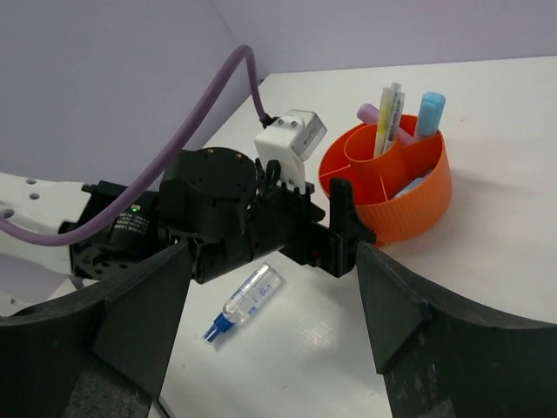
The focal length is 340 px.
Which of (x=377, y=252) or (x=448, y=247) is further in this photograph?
(x=448, y=247)

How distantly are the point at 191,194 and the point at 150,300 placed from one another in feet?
0.463

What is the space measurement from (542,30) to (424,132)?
0.299 m

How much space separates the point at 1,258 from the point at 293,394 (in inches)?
25.63

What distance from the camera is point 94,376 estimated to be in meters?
0.076

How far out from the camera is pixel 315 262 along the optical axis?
349mm

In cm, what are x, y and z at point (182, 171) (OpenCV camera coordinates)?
(-7.3, -2.4, 24.0)

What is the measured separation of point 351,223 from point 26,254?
0.909 ft

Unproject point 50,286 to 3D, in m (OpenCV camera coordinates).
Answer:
(-0.512, 0.172, 0.732)

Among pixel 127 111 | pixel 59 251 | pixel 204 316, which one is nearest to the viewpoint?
pixel 59 251

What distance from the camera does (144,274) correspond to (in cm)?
10.2

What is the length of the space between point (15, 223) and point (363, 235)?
303mm

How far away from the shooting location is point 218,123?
0.932 m

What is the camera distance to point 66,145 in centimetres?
69.9

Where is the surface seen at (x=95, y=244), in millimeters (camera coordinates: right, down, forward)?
(-142, 28, 253)

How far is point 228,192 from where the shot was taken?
24.1cm

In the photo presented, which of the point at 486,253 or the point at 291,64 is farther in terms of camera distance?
the point at 291,64

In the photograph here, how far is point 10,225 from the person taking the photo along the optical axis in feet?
0.771

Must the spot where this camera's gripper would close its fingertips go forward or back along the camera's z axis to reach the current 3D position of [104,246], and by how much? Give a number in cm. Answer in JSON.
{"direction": "forward", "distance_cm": 10.5}

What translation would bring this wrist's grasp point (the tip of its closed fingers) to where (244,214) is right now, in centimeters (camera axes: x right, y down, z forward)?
(-2.5, -1.3, 11.1)

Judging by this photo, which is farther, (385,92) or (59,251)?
(385,92)

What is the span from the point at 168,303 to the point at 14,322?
0.062m

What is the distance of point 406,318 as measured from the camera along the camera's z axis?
0.087 m

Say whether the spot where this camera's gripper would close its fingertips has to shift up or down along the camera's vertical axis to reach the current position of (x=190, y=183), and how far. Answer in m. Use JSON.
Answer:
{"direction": "up", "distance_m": 0.035}

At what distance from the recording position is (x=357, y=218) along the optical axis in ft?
1.111

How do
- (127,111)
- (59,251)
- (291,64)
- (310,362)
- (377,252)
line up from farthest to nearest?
1. (291,64)
2. (127,111)
3. (310,362)
4. (59,251)
5. (377,252)

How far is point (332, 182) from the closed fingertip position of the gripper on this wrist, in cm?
17.6
